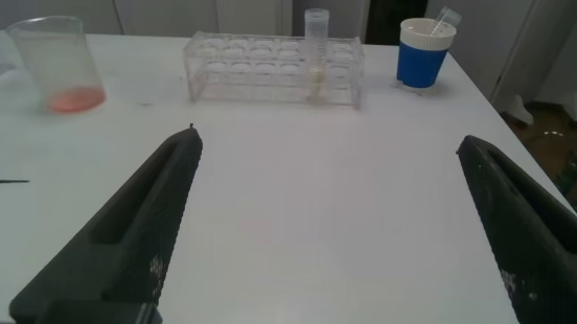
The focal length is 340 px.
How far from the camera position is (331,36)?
50.11 inches

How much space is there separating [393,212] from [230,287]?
16.6cm

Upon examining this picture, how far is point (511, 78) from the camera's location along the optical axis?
1534mm

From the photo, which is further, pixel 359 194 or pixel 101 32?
pixel 101 32

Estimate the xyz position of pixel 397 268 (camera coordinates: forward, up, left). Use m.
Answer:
(0.281, -0.089, -0.092)

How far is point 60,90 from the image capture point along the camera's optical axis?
439mm

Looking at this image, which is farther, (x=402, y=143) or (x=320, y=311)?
(x=402, y=143)

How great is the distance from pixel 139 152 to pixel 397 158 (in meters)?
0.300

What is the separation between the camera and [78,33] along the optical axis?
420mm

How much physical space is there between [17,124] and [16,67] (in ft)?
0.617

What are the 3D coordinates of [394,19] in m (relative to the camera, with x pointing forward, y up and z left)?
(2.700, 1.159, -0.864)

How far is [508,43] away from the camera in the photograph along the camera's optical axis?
141.4cm

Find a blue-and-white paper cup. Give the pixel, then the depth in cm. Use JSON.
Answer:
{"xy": [424, 52], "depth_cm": 46.7}

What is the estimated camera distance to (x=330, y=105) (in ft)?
1.563

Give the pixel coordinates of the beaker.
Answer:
(59, 63)

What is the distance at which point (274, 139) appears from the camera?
41.7 centimetres

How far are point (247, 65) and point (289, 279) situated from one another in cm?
29.7

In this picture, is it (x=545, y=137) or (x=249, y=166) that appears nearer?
(x=249, y=166)

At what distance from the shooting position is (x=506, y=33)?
54.96 inches
